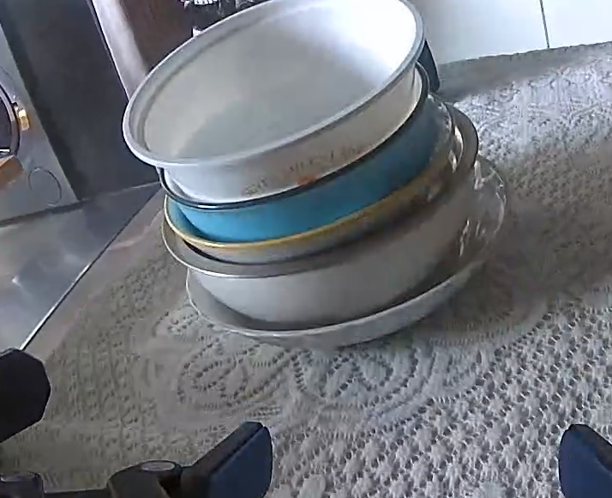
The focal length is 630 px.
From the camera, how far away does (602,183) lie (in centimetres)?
38.2

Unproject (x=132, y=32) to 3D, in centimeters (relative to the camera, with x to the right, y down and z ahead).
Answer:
(-45.3, -54.4, 152.3)

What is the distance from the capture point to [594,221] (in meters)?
0.349

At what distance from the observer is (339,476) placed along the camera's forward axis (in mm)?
260

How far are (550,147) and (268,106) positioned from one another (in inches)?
8.74

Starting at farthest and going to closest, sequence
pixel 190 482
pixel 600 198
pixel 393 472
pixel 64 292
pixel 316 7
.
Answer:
pixel 64 292
pixel 600 198
pixel 316 7
pixel 393 472
pixel 190 482

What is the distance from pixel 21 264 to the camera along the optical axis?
1.805 metres

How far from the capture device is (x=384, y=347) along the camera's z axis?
0.321 meters

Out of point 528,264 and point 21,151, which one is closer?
point 528,264

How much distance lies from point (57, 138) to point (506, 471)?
1.887 metres

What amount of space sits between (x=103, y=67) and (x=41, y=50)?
0.234 metres

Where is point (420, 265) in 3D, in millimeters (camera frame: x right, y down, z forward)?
(52, 8, 288)

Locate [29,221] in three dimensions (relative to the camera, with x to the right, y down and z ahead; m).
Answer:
(-0.971, -0.101, 2.089)

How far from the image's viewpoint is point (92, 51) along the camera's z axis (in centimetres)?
162.9

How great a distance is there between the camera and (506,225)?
1.230 ft

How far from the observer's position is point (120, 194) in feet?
6.259

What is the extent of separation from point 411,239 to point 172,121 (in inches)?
5.31

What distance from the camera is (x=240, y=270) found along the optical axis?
29.1cm

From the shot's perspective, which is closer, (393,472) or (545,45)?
(393,472)

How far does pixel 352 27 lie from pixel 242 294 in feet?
0.481

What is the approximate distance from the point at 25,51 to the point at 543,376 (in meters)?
1.846

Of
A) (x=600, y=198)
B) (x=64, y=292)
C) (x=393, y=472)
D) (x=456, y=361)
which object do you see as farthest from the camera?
(x=64, y=292)

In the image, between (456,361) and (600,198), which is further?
(600,198)
